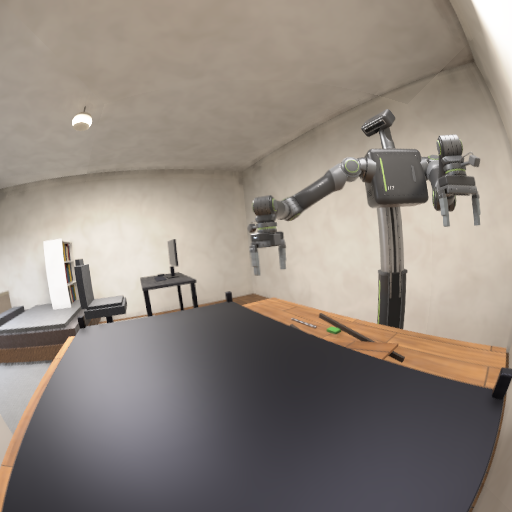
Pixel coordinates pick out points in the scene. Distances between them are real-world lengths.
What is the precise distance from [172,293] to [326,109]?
390.4cm

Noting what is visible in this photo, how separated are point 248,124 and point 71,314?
3437mm

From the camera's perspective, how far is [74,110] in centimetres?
140.7

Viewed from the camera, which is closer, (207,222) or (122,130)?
(122,130)

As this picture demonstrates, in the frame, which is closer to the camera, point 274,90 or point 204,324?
point 204,324

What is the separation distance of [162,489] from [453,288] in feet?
7.901

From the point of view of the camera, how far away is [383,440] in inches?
3.50

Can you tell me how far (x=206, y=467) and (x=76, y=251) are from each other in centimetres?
430.1

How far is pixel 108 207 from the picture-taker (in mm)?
3341

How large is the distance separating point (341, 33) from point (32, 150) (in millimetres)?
3695

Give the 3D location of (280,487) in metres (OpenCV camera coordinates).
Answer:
(0.013, 0.121, 0.072)

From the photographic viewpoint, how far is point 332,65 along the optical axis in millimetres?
1434

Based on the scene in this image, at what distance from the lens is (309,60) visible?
139.3cm

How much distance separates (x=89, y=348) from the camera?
24.1 cm

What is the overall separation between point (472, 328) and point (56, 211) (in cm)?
594.2

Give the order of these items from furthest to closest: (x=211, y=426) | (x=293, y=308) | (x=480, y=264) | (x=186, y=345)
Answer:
(x=480, y=264)
(x=293, y=308)
(x=186, y=345)
(x=211, y=426)

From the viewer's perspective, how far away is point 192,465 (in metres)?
0.088

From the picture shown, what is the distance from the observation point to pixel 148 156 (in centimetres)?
311.3

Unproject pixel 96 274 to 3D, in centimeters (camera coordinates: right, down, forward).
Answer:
(-280.9, 32.6, 325.2)

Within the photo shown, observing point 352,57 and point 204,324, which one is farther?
point 352,57

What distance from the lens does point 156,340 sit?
284 millimetres

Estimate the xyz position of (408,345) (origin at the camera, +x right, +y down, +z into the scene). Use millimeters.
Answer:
(509, 299, 587)

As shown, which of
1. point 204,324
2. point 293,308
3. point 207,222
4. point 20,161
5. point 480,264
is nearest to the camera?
point 204,324
